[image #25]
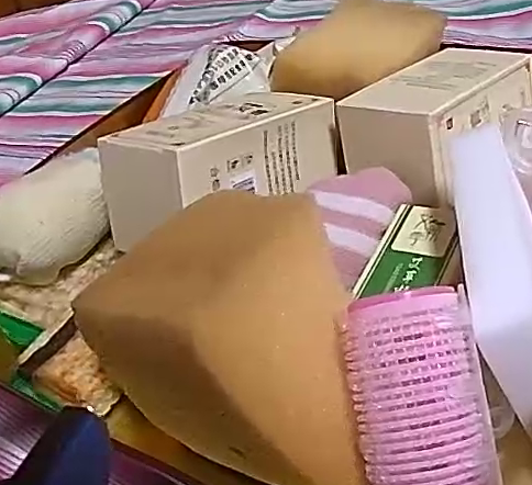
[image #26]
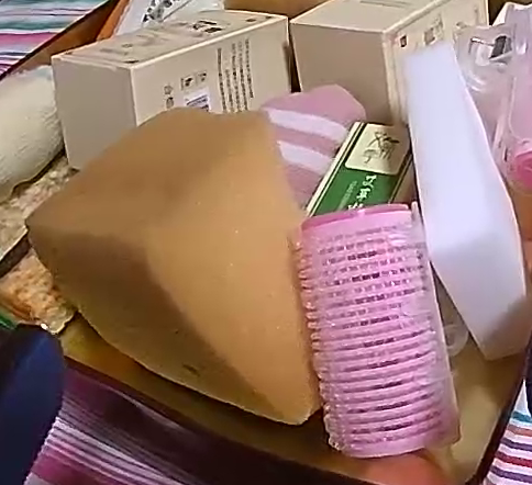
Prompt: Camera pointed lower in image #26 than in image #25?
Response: yes

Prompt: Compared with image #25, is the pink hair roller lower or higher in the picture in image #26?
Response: higher

